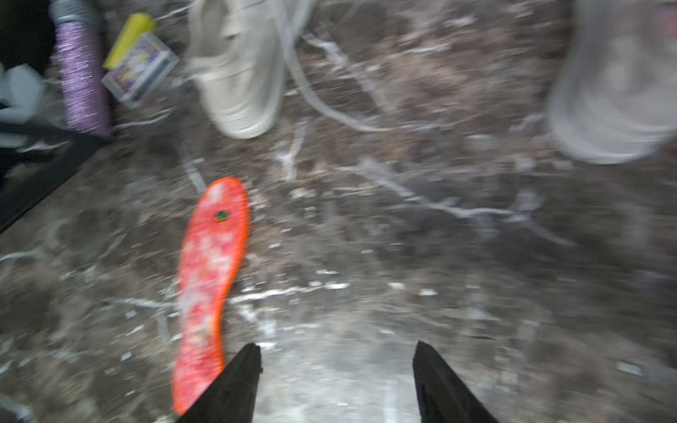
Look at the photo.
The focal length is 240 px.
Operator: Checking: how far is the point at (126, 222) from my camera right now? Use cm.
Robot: It's about 31.0 cm away.
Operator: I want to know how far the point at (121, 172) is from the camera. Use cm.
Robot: It's 32.8 cm away.
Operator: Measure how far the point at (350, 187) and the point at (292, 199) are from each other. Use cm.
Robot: About 6.6 cm apart.
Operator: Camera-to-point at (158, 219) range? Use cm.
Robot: It's roughly 30.0 cm from the lens.
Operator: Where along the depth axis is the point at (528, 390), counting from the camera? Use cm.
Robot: Around 19.1 cm.
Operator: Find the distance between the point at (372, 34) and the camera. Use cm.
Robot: About 28.4 cm from the camera.
